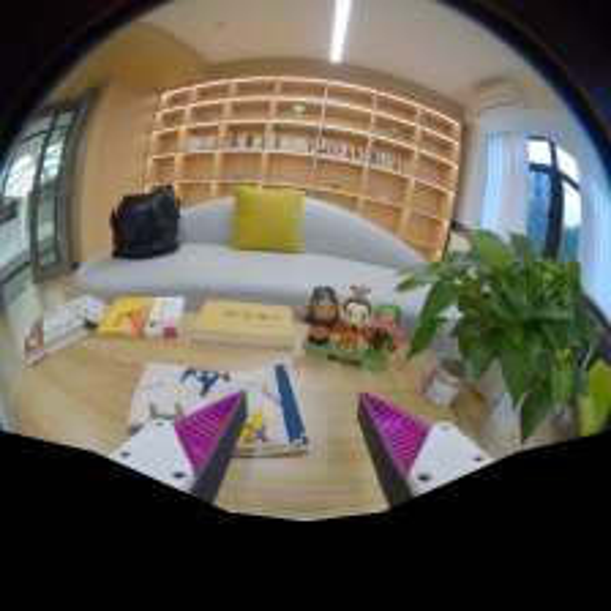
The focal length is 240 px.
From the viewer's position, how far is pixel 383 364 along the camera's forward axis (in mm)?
446

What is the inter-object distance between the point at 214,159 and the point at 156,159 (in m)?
0.87

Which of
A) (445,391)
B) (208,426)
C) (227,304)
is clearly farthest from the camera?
(227,304)

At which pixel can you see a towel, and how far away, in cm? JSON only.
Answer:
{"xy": [268, 399], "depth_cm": 32.3}

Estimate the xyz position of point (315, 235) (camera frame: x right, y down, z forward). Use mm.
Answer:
(54, -403, 1361)

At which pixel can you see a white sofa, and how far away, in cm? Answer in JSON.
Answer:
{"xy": [355, 252], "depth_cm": 139.5}

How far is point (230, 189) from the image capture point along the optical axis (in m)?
2.44

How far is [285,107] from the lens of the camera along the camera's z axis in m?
2.00

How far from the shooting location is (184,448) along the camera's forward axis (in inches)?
3.05

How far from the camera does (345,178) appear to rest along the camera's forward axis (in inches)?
97.08

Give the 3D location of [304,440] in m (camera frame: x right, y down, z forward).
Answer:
(-0.002, 0.177, 0.276)

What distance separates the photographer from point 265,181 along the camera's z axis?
7.813 ft

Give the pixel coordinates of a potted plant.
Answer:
(514, 315)

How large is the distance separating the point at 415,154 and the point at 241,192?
2151mm

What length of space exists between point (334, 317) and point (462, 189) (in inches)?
118.03

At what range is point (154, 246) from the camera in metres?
0.92

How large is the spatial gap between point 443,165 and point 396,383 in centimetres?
309.9

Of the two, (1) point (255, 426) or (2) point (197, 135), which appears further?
(2) point (197, 135)

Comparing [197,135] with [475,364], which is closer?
[475,364]

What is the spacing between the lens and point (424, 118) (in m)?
1.98

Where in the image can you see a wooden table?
(83,388)
